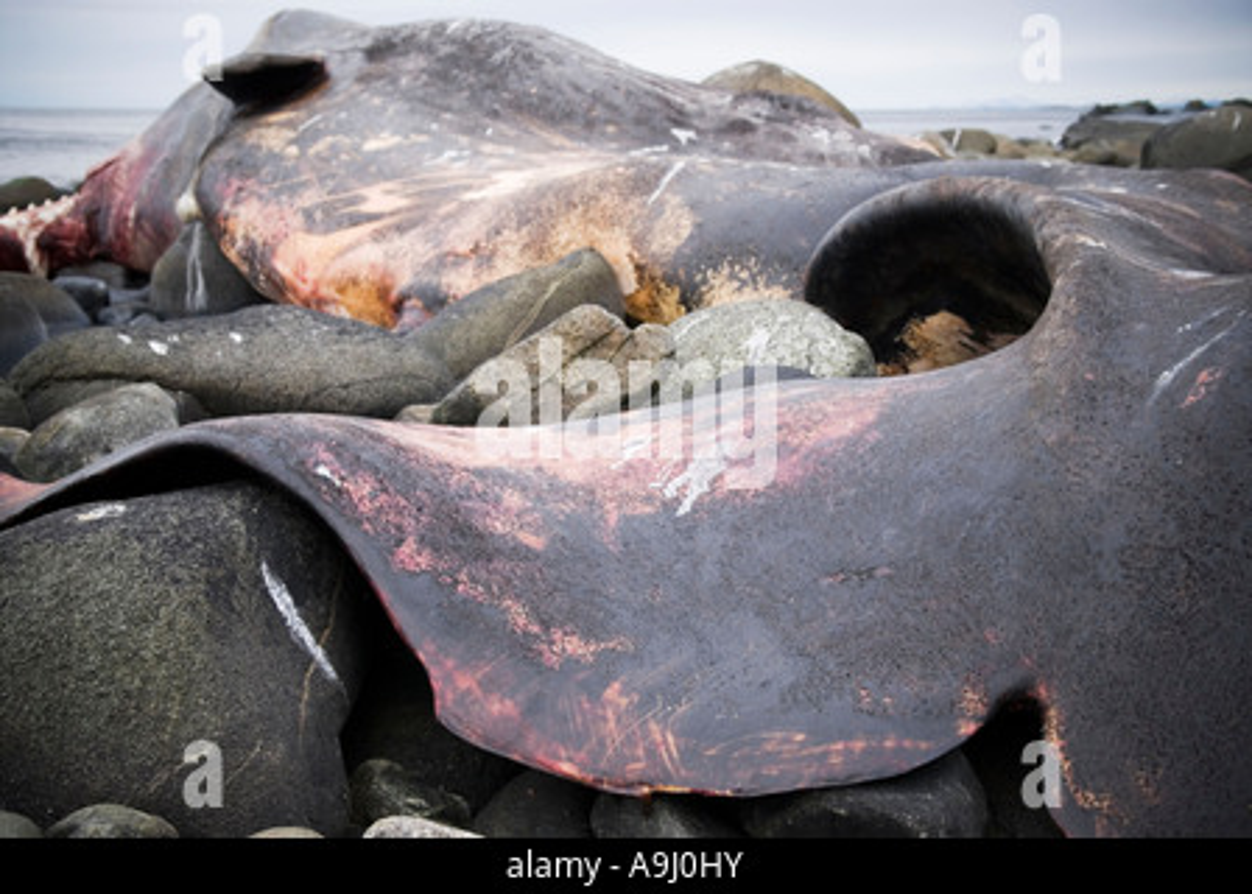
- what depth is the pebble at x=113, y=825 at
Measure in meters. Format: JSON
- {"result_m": 2.00}
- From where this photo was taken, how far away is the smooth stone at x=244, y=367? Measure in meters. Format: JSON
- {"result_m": 3.36}
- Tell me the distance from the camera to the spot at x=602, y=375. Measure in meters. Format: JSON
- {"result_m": 3.14}
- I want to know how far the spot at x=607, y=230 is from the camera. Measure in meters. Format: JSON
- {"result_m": 3.98}
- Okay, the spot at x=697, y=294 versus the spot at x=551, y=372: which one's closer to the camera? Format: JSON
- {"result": "spot at x=551, y=372"}
